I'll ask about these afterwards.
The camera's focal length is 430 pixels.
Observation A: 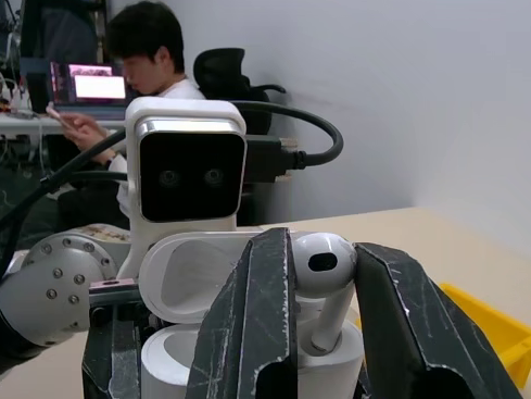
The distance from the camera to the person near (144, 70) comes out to 123.1 cm.
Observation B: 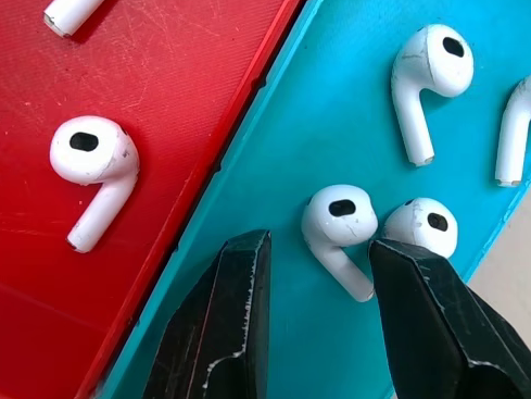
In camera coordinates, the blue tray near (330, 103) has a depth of 10.2 cm.
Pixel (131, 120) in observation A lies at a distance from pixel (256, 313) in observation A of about 12.1 cm.
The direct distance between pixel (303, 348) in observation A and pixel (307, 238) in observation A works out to 3.4 cm.
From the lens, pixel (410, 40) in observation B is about 9.7 cm away.
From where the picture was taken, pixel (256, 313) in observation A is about 6.4 cm away.
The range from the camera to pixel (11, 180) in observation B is 10.1 cm.
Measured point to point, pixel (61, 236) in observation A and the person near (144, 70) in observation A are 106.8 cm apart.
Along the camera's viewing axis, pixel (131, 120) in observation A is 16.5 cm out.
